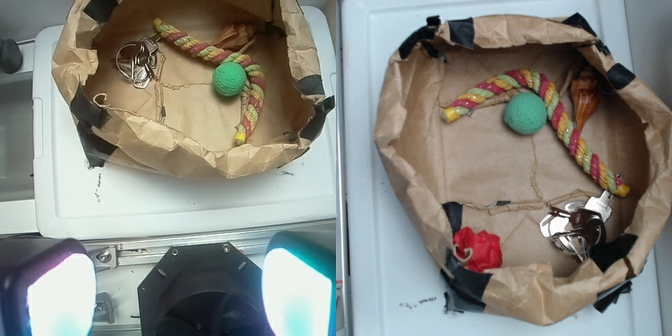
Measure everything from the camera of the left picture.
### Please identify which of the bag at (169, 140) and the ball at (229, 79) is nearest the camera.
the bag

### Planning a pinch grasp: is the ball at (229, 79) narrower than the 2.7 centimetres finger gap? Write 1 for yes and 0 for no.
0

